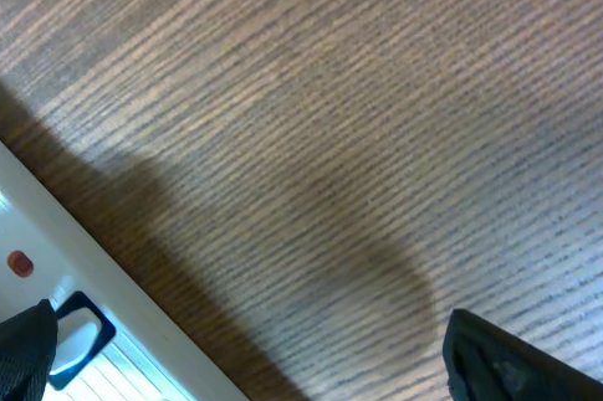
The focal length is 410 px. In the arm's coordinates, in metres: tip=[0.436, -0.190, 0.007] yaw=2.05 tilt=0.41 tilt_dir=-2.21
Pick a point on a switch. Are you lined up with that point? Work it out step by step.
Switch: at (80, 329)
Going straight down, the gripper lands at: (263, 300)
Offset right in the image ≈ -0.044 m
Offset up in the image ≈ -0.004 m
Image right, in the arm's axes = (cos(yaw), sin(yaw)) = (cos(2.05), sin(2.05)) = (-0.461, 0.887)
Image up, in the arm's axes = (-sin(yaw), cos(yaw)) = (-0.887, -0.461)
Move = offset right × image right + offset up × image up = -0.044 × (-0.461, 0.887) + (-0.004) × (-0.887, -0.461) = (0.024, -0.037) m
Target = tip + move = (0.436, -0.190) + (0.024, -0.037) = (0.460, -0.227) m
Distance to move = √(0.024² + (-0.037)²) = 0.044 m
Lined up (within 0.02 m)? 0.044 ≥ 0.02, so no
